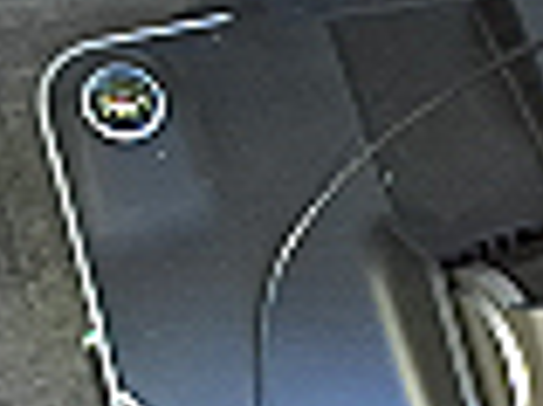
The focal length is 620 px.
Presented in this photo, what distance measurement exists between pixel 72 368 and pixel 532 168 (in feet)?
1.711

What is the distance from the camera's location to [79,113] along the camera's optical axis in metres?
0.462

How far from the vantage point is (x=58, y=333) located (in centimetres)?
69.9

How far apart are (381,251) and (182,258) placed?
14.8 cm

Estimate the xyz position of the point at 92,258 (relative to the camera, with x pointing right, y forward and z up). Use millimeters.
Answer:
(-119, 442, -38)

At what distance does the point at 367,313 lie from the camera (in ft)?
1.508

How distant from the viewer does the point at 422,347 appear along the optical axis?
1.444ft

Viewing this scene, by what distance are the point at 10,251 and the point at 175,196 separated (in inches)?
12.76

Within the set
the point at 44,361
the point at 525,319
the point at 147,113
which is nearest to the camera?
the point at 525,319

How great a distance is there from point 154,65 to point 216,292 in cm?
17.7

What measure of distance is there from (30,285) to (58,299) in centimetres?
3.1

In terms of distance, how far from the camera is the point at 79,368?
697 mm

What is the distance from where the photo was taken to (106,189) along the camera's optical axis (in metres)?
0.454

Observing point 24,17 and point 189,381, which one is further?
point 24,17

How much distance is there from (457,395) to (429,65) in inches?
12.27

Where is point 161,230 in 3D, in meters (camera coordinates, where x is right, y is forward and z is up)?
(-0.075, 0.453, -0.020)

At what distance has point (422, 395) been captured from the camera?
440mm

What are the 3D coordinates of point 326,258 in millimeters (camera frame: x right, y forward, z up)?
(43, 468, -42)

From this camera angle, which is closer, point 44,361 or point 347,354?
point 347,354

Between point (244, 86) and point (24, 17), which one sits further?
point (24, 17)

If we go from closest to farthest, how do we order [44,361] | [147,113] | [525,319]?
[525,319] < [147,113] < [44,361]

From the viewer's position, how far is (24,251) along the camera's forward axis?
2.321ft

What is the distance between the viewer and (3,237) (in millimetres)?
707
